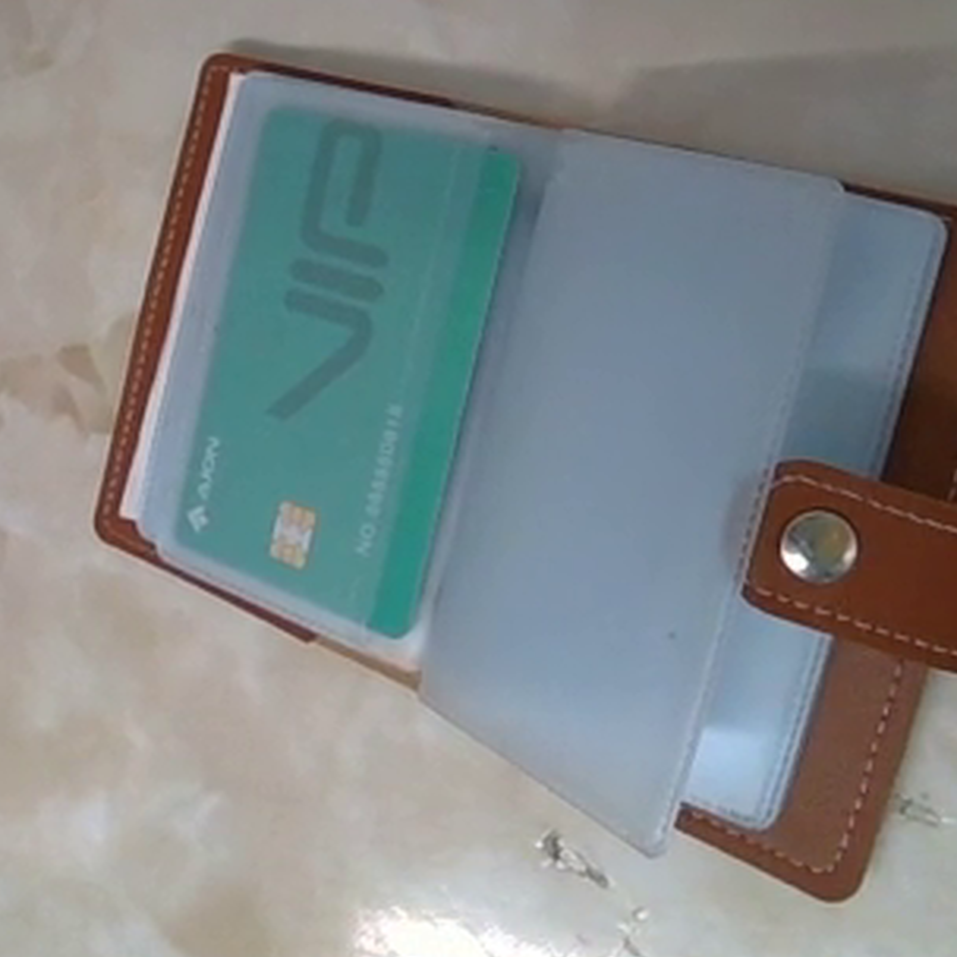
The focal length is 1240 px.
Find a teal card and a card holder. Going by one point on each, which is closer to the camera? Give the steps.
Teal card: at (357, 291), depth: about 22.0 cm
Card holder: at (933, 596), depth: about 16.0 cm
Comparison: 16.0 < 22.0
Answer: card holder
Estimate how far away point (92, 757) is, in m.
0.264
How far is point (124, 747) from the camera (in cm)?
26.0
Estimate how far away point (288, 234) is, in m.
0.229
